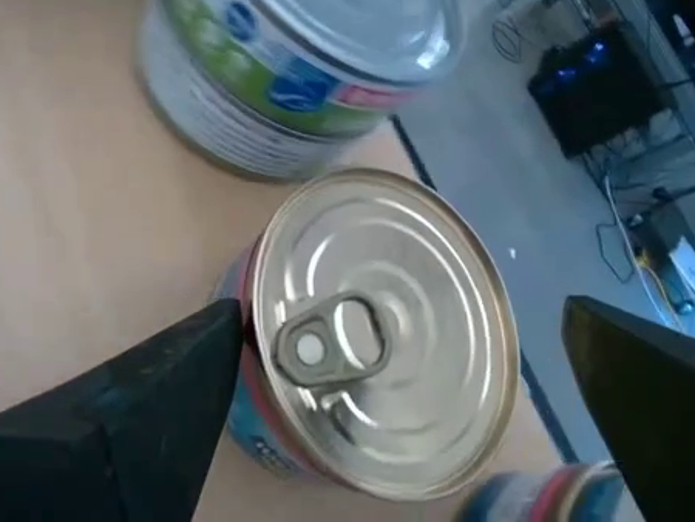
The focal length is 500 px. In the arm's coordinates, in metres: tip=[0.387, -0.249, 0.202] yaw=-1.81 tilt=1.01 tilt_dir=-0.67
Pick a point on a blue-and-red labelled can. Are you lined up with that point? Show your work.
Blue-and-red labelled can: pixel (372, 405)
Going straight down, the gripper lands at: (271, 388)
Offset right in the picture ≈ 0.002 m
Offset up in the picture ≈ -0.013 m
Picture right, in the arm's axes = (cos(yaw), sin(yaw)) = (cos(-1.81), sin(-1.81)) = (-0.237, -0.972)
Picture up, in the arm's axes = (-sin(yaw), cos(yaw)) = (0.972, -0.237)
Move = offset right * picture right + offset up * picture up = 0.002 * (-0.237, -0.972) + (-0.013) * (0.972, -0.237) = (-0.013, 0.001) m
Target = tip + move = (0.387, -0.249) + (-0.013, 0.001) = (0.374, -0.248) m
Distance to move = sqrt((-0.013)^2 + 0.001^2) = 0.013 m
Lined up (within 0.02 m)? 0.013 < 0.02, so yes
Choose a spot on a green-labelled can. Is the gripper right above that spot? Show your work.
Green-labelled can: pixel (322, 40)
Going straight down, the gripper lands at: (271, 388)
Offset right in the picture ≈ -0.028 m (measured parallel to the ground, though from here the point appears right of the landing spot)
Offset up in the picture ≈ 0.065 m
Picture right, in the arm's axes = (cos(yaw), sin(yaw)) = (cos(-1.81), sin(-1.81)) = (-0.237, -0.972)
Picture up, in the arm's axes = (-sin(yaw), cos(yaw)) = (0.972, -0.237)
Move = offset right * picture right + offset up * picture up = -0.028 * (-0.237, -0.972) + 0.065 * (0.972, -0.237) = (0.070, 0.012) m
Target = tip + move = (0.387, -0.249) + (0.070, 0.012) = (0.457, -0.237) m
Distance to move = sqrt(0.070^2 + 0.012^2) = 0.071 m
Lined up (within 0.02 m)? 0.071 >= 0.02, so no
